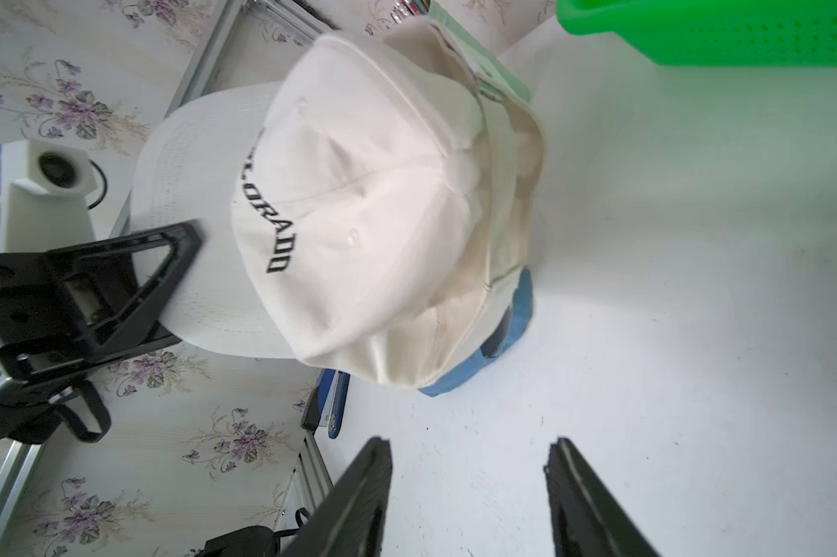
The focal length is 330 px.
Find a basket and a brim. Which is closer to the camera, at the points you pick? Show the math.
Basket: at (828, 18), depth ≈ 15.2 cm
Brim: at (197, 148), depth ≈ 21.8 cm
Compare the depths: 15.2 < 21.8
Closer: basket
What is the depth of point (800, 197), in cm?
18.5
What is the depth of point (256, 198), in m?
0.184
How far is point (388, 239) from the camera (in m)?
0.147
